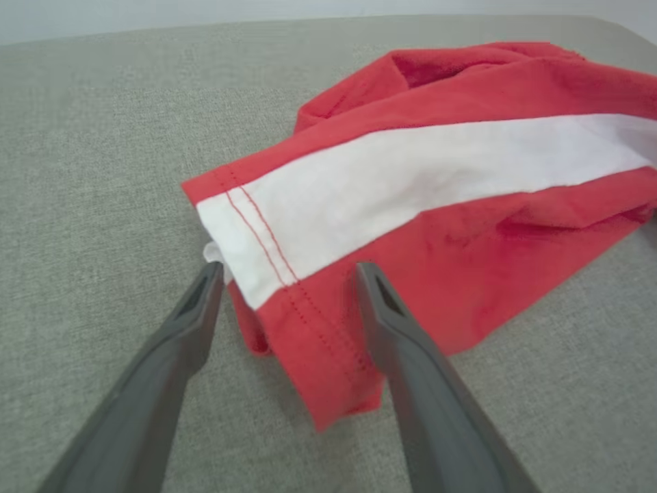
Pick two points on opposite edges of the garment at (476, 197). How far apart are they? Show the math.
True span ~ 13.0 cm
Endpoints: (411, 50), (525, 307)
Apparent span = sqrt((525 - 411)**2 + (307 - 50)**2) = 281 px
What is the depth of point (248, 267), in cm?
10.1
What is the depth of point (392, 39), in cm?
27.7
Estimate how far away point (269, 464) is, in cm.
10.3
